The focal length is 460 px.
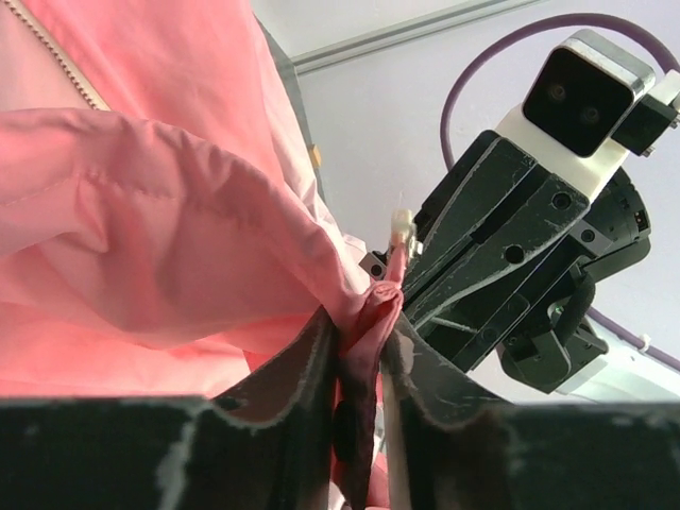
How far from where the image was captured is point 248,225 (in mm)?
132

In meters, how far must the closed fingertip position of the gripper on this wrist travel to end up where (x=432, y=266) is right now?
0.044

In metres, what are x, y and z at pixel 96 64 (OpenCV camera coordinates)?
(-0.142, -0.112, 0.274)

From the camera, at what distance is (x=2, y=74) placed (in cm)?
21.6

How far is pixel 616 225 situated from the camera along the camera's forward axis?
0.258m

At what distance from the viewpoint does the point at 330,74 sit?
89.3 centimetres

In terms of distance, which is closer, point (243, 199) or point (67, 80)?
point (243, 199)

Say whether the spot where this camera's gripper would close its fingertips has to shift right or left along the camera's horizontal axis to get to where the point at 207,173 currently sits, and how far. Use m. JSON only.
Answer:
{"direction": "left", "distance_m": 0.042}

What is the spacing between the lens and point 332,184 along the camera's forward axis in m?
0.891

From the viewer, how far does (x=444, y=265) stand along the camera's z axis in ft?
0.587

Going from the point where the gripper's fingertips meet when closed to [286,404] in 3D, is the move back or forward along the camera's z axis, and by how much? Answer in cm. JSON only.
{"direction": "back", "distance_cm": 7.6}

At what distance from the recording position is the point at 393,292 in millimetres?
127

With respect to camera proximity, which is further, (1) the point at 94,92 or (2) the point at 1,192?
(1) the point at 94,92

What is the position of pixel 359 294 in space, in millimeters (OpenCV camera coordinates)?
(5, 11, 123)

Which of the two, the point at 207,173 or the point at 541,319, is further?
the point at 541,319

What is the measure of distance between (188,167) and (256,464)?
0.096 meters

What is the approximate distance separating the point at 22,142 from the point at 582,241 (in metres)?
0.216

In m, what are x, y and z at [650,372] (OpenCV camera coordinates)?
(0.242, 0.091, 0.341)

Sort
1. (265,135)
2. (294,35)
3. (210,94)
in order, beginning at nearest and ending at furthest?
(210,94)
(265,135)
(294,35)

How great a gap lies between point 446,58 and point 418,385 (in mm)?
878

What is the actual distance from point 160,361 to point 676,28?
950 mm

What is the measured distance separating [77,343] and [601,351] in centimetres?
32.1

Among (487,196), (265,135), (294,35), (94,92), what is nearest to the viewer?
(487,196)

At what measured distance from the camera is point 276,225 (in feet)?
0.420

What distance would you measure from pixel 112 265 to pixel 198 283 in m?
0.026

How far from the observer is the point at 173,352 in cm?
29.2

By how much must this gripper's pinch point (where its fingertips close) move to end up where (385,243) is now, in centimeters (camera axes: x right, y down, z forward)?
(8.1, -4.0, 72.1)
